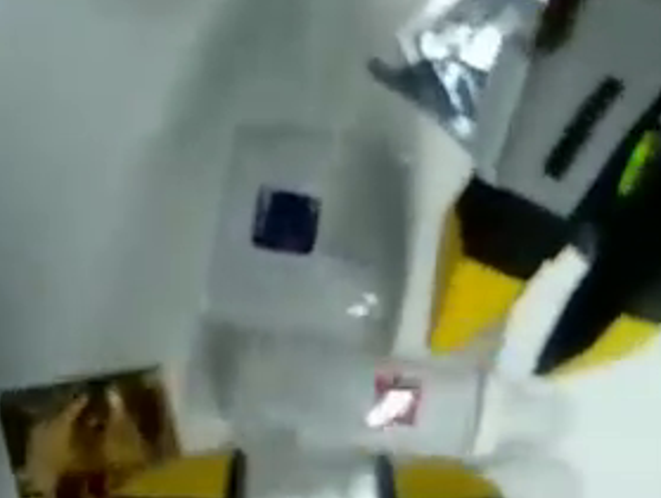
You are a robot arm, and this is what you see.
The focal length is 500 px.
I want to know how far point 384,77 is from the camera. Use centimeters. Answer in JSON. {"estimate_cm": 19.7}
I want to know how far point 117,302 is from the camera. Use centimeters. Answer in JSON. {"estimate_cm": 15.8}
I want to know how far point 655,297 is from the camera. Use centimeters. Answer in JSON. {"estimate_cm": 11.7}
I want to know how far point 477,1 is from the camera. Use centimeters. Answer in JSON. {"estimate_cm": 21.7}
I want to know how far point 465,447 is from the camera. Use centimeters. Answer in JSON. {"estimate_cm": 14.4}
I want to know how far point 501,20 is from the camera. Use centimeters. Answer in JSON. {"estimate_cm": 21.8}
